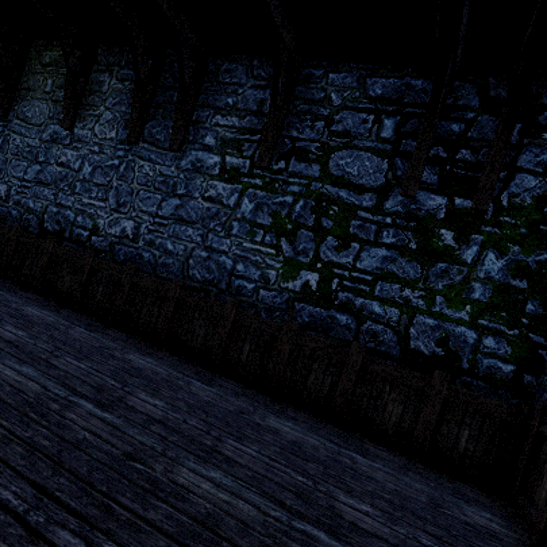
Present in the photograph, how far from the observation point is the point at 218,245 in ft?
23.0

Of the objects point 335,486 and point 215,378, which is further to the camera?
point 215,378

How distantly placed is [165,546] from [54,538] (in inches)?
21.0

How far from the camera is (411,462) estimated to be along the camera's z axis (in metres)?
5.21

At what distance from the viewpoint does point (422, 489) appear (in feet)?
14.3

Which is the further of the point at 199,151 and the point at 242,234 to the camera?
the point at 199,151

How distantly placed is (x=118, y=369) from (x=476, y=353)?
439 cm

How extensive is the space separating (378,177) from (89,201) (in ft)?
17.2

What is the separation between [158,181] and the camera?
753 cm

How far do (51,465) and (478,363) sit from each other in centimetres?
509

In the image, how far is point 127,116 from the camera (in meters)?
7.94

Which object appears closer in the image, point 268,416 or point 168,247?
point 268,416

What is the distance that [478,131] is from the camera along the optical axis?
613cm

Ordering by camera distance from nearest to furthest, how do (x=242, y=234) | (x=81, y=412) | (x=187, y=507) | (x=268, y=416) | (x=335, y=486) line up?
(x=187, y=507) → (x=81, y=412) → (x=335, y=486) → (x=268, y=416) → (x=242, y=234)

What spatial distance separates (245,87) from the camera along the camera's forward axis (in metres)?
7.27

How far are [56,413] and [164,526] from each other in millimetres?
1338

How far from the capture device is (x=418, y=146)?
19.8 ft

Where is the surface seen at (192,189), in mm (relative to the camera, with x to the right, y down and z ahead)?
(-1430, -1443, 7302)

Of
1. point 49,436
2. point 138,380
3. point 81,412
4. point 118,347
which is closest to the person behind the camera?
point 49,436

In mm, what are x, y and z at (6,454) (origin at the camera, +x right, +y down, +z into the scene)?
(-1537, 1036, 2308)

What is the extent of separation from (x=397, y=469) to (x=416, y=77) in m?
5.21

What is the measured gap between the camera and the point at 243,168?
7075mm

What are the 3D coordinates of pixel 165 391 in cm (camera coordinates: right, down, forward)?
(-118, 126, 454)
